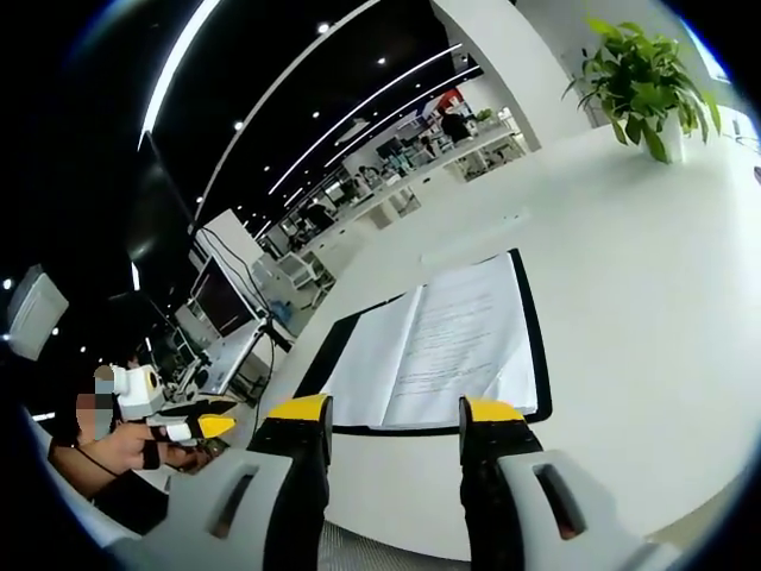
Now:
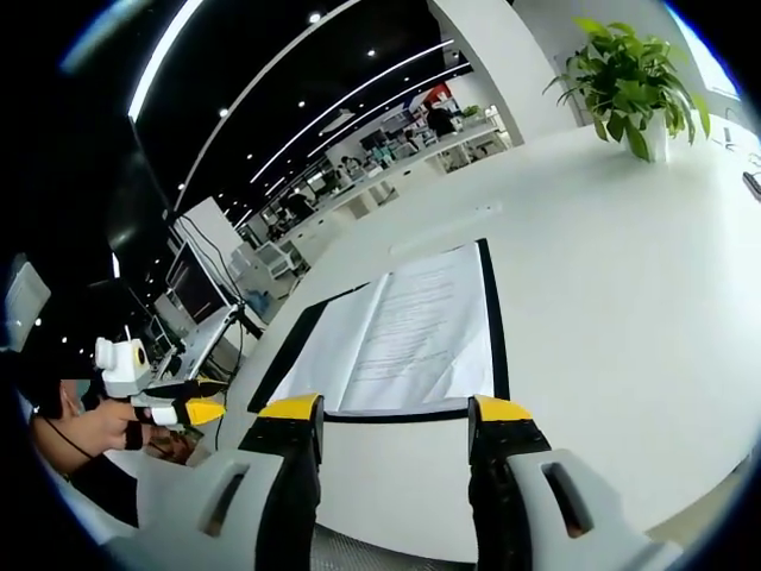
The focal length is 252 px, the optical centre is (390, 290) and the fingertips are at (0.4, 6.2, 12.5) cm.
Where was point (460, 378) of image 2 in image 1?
[506, 390]
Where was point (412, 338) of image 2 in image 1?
[454, 351]
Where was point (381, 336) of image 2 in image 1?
[422, 349]
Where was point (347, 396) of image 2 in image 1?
[391, 410]
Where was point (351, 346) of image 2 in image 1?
[390, 360]
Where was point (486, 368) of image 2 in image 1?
[529, 378]
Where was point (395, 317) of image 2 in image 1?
[435, 329]
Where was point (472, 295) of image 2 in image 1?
[511, 306]
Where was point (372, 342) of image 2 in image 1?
[413, 355]
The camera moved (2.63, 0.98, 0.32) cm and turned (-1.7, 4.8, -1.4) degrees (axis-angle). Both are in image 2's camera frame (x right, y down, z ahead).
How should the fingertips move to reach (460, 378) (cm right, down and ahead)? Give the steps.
Match in image 1: (506, 390)
Lens distortion: too large to triangulate
Depth ≈ 22.4 cm
Right of the camera ≈ 6.7 cm
Down from the camera ≈ 8.4 cm
Offset = (right, down, depth) − fingertips = (6.7, 8.4, 22.4) − (0.4, 6.2, 12.5) = (6.3, 2.2, 9.9) cm
Between the fingers? no
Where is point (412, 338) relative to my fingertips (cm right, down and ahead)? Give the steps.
Match in image 1: (454, 351)
Lens distortion: too large to triangulate
Depth ≈ 31.8 cm
Right of the camera = (x − centre x) × depth ÷ focal length = (412 − 390) × 31.8 ÷ 252 = 2.8 cm
Down from the camera = (y − centre y) × depth ÷ focal length = (338 − 290) × 31.8 ÷ 252 = 6.1 cm
Offset = (right, down, depth) − fingertips = (2.8, 6.1, 31.8) − (0.4, 6.2, 12.5) = (2.4, -0.1, 19.3) cm
Between the fingers? no
